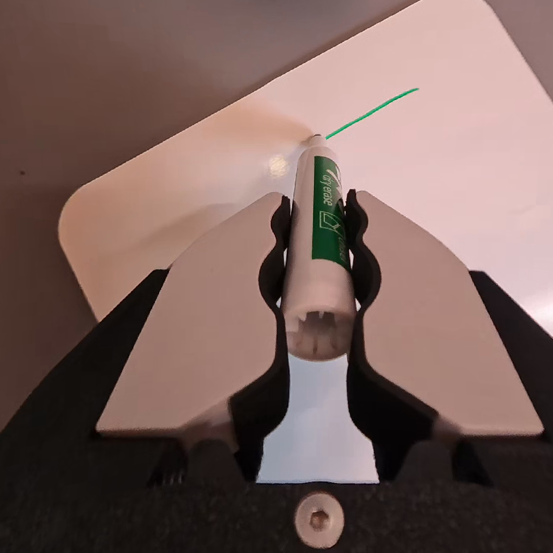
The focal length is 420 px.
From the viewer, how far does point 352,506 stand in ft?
0.18

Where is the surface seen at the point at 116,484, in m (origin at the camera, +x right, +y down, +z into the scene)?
(-0.021, 0.027, 0.063)

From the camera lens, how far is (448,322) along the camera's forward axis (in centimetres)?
8.0

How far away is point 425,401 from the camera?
0.222 feet

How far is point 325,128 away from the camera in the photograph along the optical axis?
0.619 ft

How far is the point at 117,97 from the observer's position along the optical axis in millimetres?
204

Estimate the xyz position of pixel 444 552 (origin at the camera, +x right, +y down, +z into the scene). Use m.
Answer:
(0.019, 0.030, 0.049)

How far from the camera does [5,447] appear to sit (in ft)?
0.23

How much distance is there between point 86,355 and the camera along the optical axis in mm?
81

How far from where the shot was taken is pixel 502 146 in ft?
0.58

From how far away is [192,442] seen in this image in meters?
0.07

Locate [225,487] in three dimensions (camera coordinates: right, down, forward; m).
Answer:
(-0.006, 0.026, 0.057)
